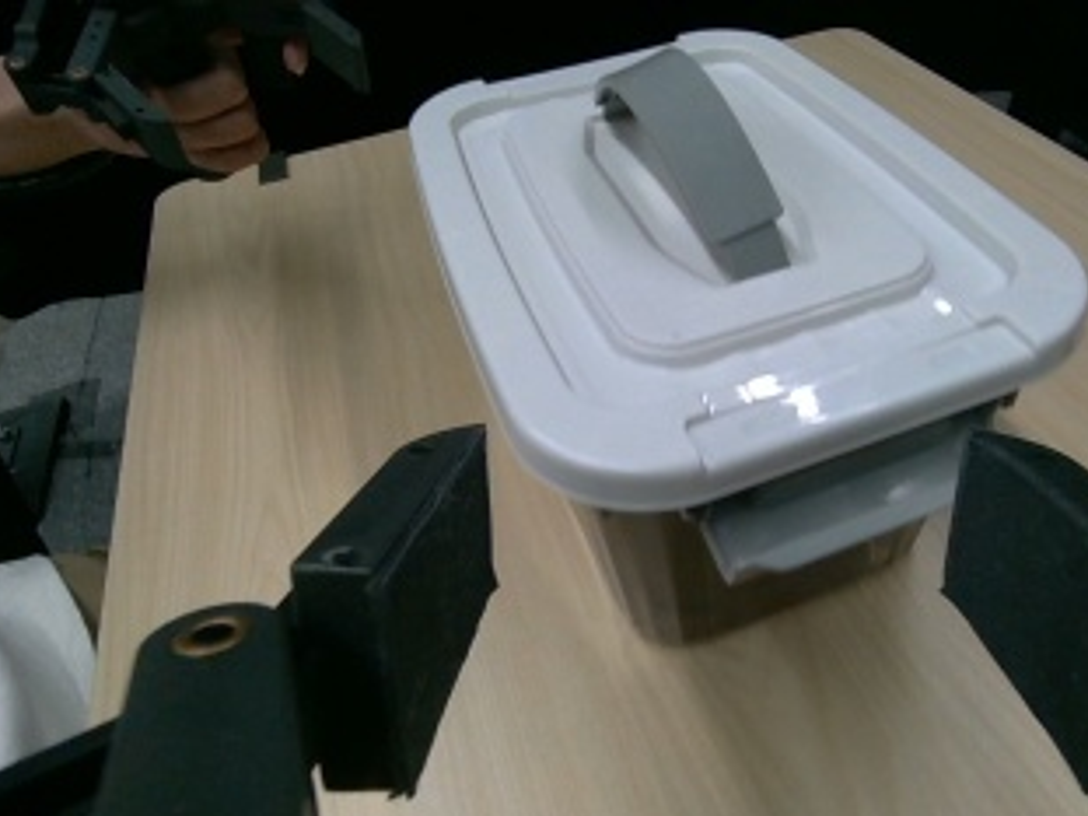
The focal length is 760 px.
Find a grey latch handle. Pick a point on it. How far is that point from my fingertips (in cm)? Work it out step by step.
Where the fingertips would meet: at (707, 464), depth ≈ 11.2 cm
Grey latch handle: at (659, 92), depth ≈ 22.6 cm
Forward = object depth − fingertip depth = 22.6 − 11.2 = 11.4 cm
Right of the fingertips ≈ -0.5 cm
Down from the fingertips ≈ -10.4 cm
Total distance = √(forward² + right² + down²) = √(11.4² + (-0.5)² + (-10.4)²) = 15.4 cm
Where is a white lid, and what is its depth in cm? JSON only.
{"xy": [687, 379], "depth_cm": 19.9}
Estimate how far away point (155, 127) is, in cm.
29.1
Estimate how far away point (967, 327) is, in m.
0.199
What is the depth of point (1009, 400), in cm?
20.8
